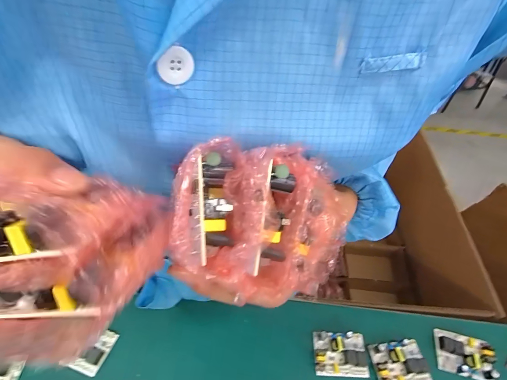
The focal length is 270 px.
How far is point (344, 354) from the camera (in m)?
0.42
